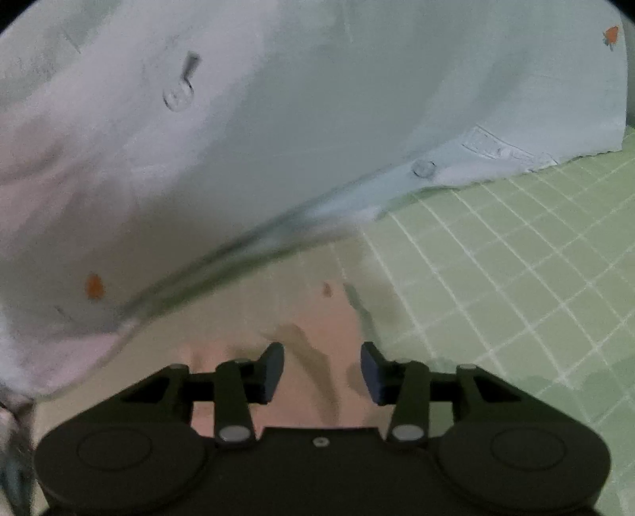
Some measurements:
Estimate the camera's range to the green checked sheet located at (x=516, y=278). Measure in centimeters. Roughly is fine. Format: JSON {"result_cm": 21}
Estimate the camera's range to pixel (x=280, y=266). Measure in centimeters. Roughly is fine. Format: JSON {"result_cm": 31}
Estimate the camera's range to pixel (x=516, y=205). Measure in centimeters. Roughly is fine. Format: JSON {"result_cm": 26}
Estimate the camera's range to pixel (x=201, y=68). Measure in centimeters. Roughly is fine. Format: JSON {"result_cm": 18}
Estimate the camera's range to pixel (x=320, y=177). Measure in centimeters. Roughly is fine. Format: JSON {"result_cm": 30}
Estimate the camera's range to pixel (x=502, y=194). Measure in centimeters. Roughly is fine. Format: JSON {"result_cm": 27}
